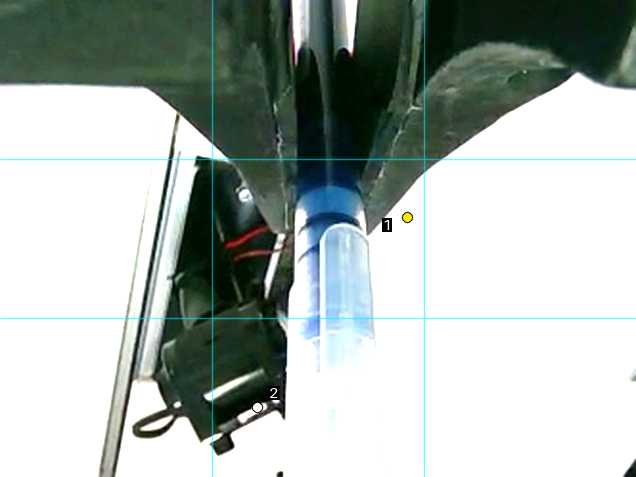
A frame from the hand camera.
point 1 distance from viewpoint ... 58.8 centimetres
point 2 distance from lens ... 44.5 centimetres
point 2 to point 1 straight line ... 21.2 centimetres
